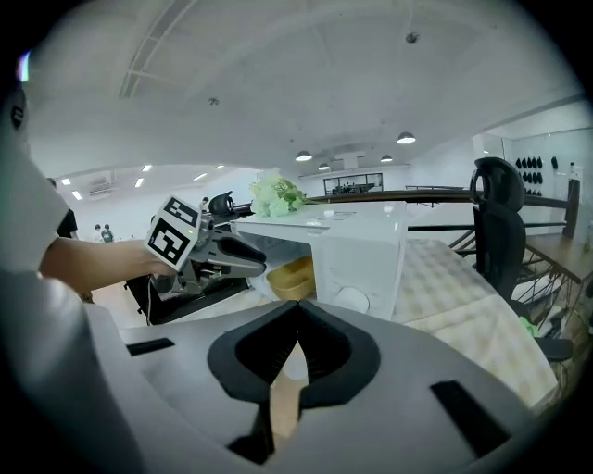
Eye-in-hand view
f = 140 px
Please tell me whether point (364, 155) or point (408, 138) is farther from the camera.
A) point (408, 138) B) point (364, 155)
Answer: B
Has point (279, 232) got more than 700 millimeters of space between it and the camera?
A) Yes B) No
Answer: B
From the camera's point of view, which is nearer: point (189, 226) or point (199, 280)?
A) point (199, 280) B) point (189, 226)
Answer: B
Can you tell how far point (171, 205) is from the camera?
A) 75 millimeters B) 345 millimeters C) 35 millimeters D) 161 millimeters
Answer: D
